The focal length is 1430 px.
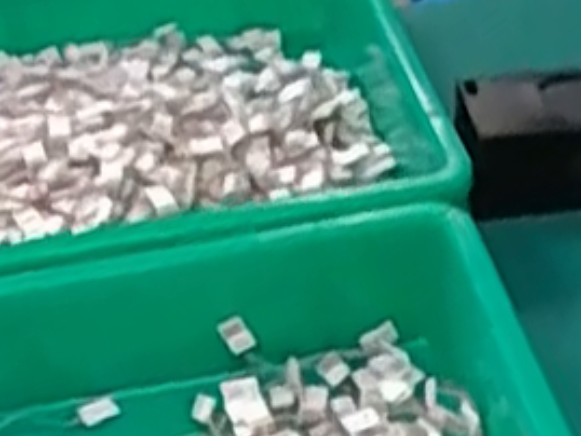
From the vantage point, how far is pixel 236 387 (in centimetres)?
68.2

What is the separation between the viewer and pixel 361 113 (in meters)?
0.836

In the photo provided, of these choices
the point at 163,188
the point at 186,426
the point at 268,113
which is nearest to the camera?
the point at 186,426

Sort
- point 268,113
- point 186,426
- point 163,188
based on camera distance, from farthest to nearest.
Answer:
point 268,113 > point 163,188 > point 186,426

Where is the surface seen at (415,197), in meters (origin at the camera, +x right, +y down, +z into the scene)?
(0.062, -0.010, 0.710)

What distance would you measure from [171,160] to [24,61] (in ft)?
0.452

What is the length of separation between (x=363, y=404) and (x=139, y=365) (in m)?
0.108

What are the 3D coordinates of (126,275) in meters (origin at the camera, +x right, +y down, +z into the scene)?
(-0.076, 0.027, 0.661)

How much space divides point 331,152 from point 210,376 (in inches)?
6.72

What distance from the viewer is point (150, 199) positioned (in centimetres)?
74.9

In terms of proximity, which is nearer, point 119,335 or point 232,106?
point 119,335

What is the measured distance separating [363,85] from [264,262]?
23.0 centimetres

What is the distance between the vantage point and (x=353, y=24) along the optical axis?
881 millimetres

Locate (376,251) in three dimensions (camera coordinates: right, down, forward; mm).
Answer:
(41, 16, 681)

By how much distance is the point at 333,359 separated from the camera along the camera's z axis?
688mm

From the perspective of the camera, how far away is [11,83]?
2.733 feet

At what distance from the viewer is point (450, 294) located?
2.255 feet

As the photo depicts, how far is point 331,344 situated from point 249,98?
0.716 feet

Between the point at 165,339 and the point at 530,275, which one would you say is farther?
the point at 530,275

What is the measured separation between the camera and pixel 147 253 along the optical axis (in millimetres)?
667

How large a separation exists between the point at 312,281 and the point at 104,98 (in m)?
0.196

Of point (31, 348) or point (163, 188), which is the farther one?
point (163, 188)

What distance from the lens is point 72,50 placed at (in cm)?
88.3
